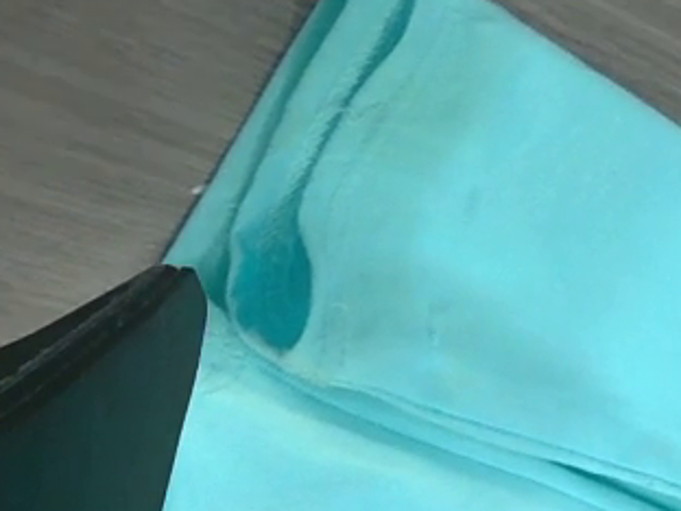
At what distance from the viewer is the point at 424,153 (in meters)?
0.238

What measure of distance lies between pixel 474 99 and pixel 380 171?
0.111 feet

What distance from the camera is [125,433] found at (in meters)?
0.123

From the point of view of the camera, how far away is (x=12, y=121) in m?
0.207

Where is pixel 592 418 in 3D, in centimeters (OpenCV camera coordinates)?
(8.4, 5.4, 28.2)

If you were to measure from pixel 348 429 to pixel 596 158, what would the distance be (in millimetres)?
109

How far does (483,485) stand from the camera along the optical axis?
275 mm

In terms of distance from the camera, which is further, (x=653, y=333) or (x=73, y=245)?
(x=653, y=333)

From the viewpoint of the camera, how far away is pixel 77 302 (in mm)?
224

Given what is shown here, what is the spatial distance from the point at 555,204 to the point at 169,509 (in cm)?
13.8

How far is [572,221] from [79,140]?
142 millimetres

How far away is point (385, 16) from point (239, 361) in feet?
0.328

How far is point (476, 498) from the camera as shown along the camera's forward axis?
27.6 centimetres

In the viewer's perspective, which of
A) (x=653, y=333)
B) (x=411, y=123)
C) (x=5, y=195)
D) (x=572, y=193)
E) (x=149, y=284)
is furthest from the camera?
(x=653, y=333)

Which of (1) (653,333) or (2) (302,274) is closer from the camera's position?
(2) (302,274)

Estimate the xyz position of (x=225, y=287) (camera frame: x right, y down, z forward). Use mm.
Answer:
(-29, 8, 229)

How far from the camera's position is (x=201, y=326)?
0.517 ft

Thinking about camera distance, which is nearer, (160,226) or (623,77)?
(160,226)

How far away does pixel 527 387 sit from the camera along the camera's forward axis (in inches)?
10.63

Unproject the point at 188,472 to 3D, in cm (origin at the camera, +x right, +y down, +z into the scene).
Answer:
(-3.9, 5.8, 24.2)

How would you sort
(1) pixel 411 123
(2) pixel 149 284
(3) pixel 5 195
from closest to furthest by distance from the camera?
(2) pixel 149 284
(3) pixel 5 195
(1) pixel 411 123

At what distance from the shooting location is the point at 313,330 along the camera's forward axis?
0.242 metres
